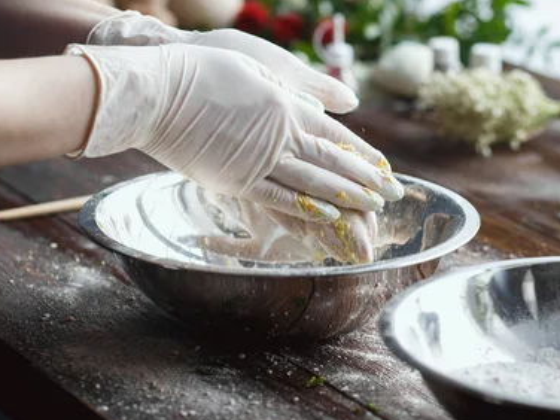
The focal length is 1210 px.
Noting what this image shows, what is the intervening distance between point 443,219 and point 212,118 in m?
0.29

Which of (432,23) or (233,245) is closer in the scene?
(233,245)

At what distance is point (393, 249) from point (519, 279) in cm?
22

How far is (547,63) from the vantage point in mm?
2359

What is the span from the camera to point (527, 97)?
6.02ft

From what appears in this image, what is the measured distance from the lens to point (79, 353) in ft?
3.92

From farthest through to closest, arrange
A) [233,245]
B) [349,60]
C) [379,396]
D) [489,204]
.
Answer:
[349,60] → [489,204] → [233,245] → [379,396]

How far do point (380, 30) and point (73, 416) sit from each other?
4.43 ft

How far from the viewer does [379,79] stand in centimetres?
209

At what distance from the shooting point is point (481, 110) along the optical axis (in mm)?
1810

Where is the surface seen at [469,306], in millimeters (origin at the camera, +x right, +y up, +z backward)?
(169, -85, -1076)

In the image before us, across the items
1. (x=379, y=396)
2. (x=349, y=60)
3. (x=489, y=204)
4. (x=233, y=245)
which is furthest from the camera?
(x=349, y=60)

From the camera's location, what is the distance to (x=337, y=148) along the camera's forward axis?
1.17 meters

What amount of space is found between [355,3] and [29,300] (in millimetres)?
1259

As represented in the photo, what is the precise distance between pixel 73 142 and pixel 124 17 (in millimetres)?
346

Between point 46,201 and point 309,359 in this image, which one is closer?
point 309,359

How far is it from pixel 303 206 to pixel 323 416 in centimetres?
21

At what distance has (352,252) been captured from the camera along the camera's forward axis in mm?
1185

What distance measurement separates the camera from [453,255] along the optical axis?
1.43 metres

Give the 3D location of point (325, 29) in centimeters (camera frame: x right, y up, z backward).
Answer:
(8, 34, -225)

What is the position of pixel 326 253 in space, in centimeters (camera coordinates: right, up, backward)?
(5, -4, -123)

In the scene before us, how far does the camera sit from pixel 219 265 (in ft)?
3.96
